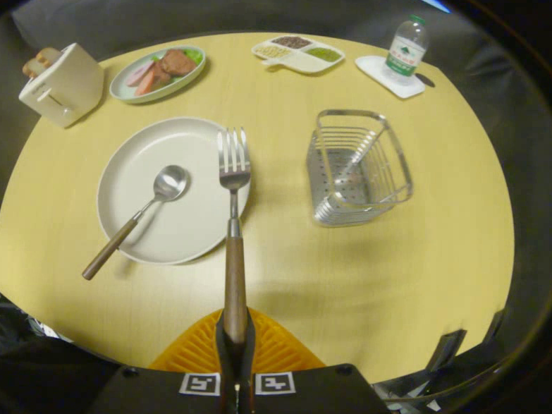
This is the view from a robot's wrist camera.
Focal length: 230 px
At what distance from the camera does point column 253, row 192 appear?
27.9cm or so.
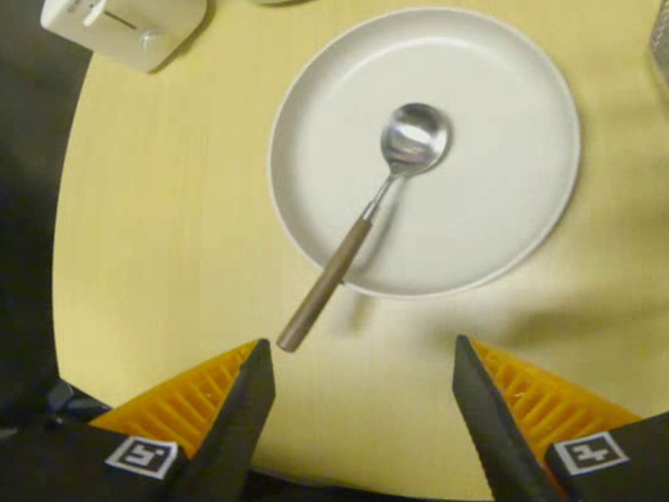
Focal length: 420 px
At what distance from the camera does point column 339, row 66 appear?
28.9cm or so.
